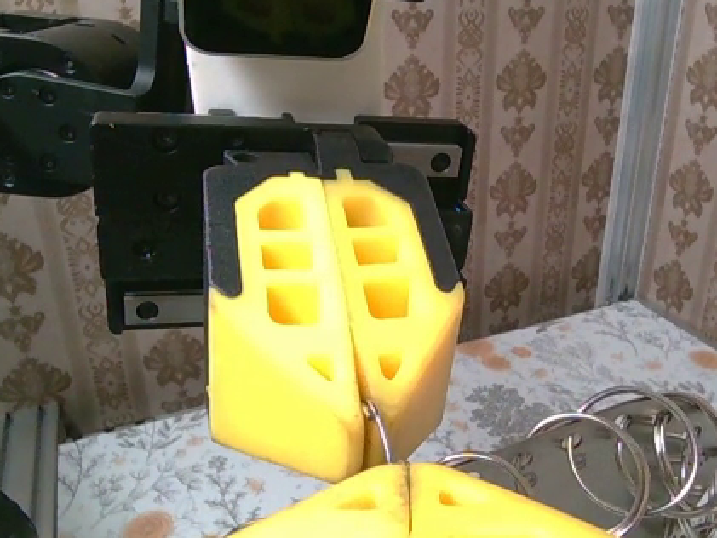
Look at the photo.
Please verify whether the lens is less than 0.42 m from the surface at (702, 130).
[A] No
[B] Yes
A
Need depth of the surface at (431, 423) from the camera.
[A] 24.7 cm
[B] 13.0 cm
B
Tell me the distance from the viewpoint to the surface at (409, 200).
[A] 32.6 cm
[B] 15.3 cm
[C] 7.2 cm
B
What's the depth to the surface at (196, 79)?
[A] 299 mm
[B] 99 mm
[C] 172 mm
C
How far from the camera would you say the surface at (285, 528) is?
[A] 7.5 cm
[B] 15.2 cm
A
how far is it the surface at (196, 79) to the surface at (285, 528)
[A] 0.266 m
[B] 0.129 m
B
